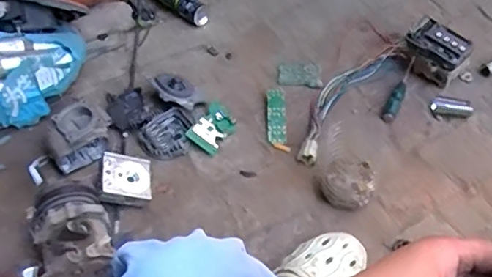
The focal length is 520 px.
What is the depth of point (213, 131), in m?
1.023
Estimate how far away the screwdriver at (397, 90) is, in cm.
107.5
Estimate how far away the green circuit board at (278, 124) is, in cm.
105.2
